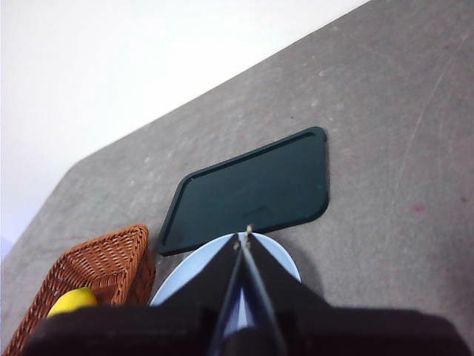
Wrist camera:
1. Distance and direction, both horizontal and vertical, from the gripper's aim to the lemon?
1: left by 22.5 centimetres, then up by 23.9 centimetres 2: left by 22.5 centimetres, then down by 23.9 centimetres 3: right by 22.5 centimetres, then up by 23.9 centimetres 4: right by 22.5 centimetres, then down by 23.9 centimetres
2
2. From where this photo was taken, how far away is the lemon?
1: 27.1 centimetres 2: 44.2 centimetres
2
